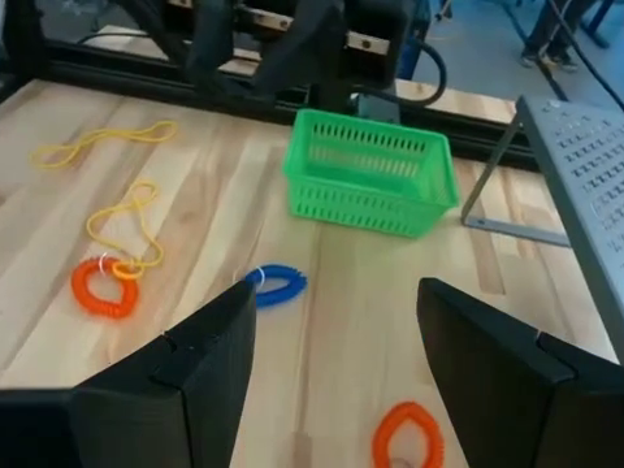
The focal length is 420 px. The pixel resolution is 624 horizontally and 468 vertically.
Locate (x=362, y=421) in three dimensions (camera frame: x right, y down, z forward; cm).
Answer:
(3.2, 12.1, 27.4)

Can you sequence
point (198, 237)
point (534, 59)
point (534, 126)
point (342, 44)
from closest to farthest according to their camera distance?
point (342, 44) → point (534, 126) → point (198, 237) → point (534, 59)

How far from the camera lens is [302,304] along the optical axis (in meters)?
0.330

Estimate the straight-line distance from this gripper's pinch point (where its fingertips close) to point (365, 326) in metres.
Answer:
0.223

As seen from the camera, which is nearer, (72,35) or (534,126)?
(534,126)

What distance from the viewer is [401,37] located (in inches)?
10.76

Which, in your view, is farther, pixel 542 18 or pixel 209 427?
pixel 542 18

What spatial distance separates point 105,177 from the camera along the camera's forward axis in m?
0.399

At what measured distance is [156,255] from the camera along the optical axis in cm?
34.4

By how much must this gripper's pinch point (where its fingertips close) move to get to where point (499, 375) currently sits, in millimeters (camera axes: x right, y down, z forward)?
(23, 6, -38)

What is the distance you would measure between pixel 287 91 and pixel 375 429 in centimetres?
39.5

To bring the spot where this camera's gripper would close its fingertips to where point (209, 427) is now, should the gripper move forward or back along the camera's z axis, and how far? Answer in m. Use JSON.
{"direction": "back", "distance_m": 0.039}

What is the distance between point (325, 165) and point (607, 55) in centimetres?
380.6

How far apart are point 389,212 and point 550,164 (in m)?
0.136

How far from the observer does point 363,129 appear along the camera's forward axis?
43.8 centimetres

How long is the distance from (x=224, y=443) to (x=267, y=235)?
302mm

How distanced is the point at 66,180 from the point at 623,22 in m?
4.984

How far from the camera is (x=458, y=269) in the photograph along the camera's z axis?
14.97 inches

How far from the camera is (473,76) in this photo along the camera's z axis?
2683 millimetres

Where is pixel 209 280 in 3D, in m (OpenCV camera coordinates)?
(-0.081, 0.036, 0.334)

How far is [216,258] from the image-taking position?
1.150 ft

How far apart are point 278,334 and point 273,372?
0.029 m

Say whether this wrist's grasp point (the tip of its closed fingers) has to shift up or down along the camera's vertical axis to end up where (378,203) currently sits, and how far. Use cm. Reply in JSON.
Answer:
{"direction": "up", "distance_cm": 4.4}

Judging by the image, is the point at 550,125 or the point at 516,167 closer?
the point at 550,125

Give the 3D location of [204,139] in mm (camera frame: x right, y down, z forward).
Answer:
(-118, -104, 464)

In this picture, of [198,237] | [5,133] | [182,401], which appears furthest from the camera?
[5,133]

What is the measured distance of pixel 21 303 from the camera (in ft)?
0.972
